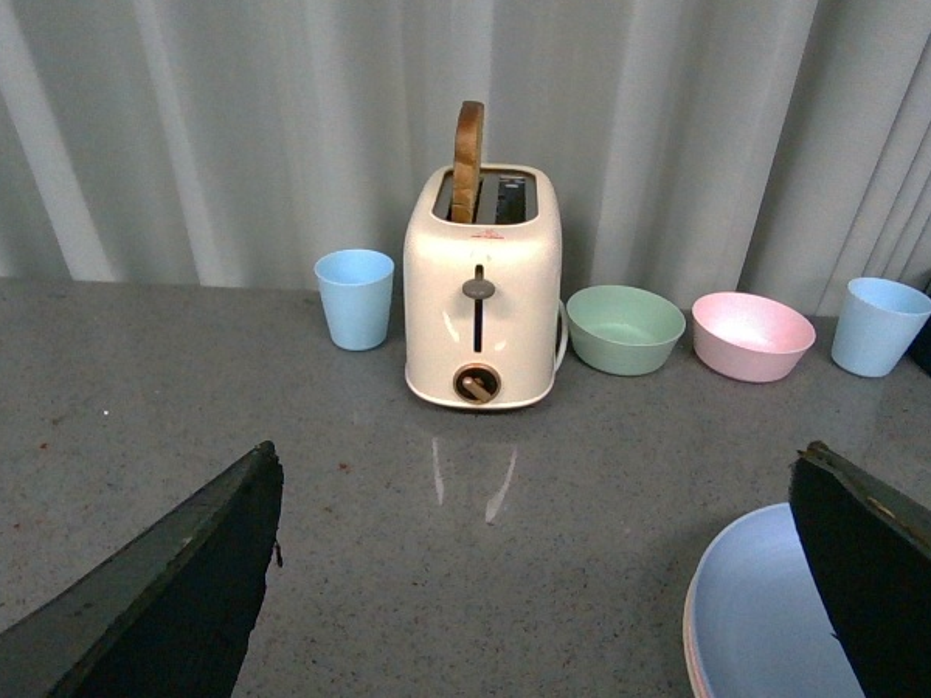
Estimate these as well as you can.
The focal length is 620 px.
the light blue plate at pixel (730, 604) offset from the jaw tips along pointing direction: 0.172 metres
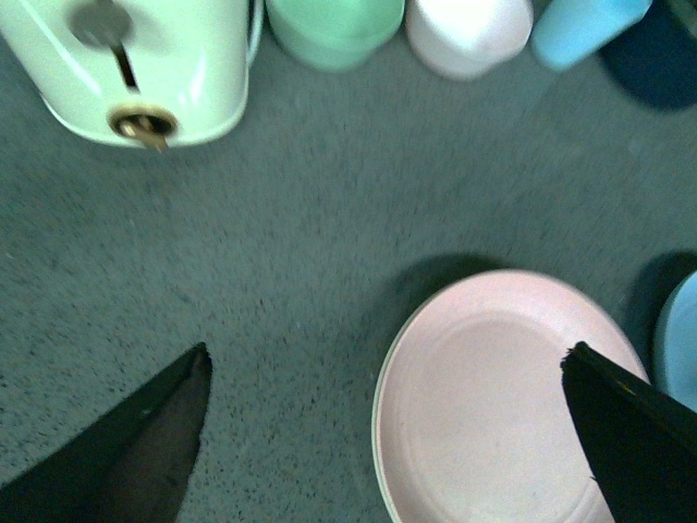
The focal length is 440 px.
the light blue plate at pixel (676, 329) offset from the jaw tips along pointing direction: 0.231 metres
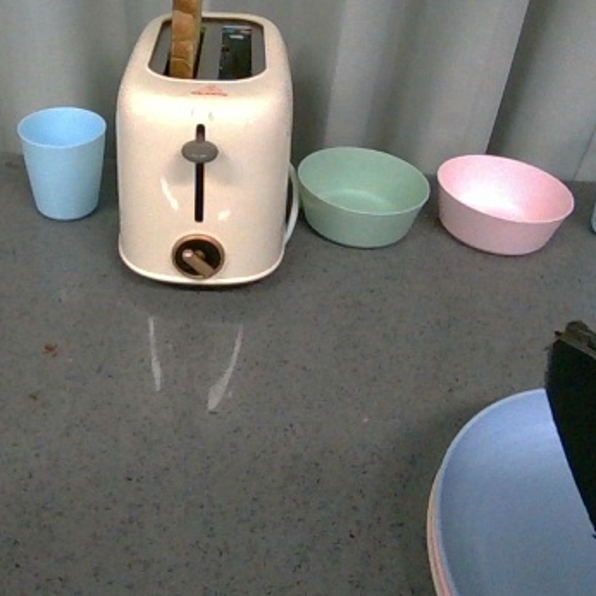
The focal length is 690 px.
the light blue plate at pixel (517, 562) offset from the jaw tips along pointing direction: 0.139 metres
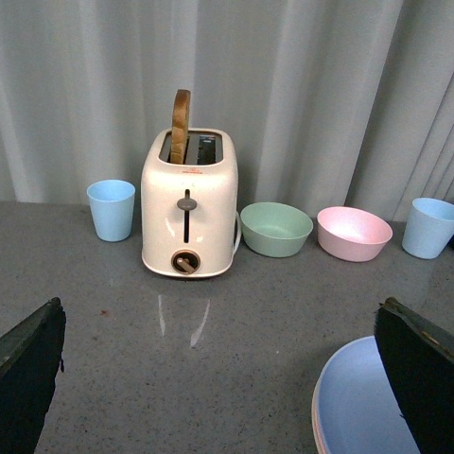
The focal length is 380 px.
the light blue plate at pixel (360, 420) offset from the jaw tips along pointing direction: 0.149 metres
